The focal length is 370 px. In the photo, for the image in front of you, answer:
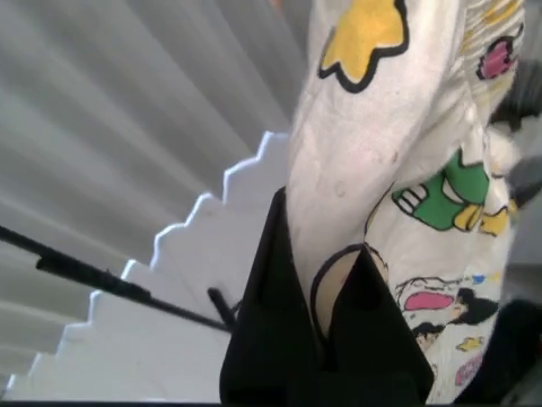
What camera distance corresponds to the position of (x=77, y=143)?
3.764ft

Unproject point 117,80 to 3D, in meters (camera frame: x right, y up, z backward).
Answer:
(-0.467, 0.375, -1.116)

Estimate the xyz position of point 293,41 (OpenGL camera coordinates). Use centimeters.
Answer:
(8.1, 58.5, -131.9)

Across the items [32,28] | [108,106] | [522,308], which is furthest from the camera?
[108,106]

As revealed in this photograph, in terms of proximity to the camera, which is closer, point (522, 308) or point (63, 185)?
point (522, 308)

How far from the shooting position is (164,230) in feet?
5.168

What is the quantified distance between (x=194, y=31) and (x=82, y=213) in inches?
28.78

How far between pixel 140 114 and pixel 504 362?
3.907 ft

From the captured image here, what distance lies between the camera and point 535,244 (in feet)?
3.278

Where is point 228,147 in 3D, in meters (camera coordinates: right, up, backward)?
(-0.173, 0.229, -1.509)

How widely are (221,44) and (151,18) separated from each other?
0.242 m

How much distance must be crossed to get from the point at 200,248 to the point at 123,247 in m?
0.303

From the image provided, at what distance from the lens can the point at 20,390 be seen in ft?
4.932

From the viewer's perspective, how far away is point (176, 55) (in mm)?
1163

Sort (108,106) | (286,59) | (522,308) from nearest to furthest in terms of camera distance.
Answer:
1. (522,308)
2. (108,106)
3. (286,59)

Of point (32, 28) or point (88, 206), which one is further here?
point (88, 206)

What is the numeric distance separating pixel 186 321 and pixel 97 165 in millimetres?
640

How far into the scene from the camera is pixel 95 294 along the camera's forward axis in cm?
155.5

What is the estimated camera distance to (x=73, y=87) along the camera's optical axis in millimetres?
1051

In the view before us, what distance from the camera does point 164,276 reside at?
4.893 feet

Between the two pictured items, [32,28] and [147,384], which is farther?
[147,384]

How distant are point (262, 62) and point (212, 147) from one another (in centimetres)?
38.2

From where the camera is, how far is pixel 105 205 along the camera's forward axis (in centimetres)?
134.2
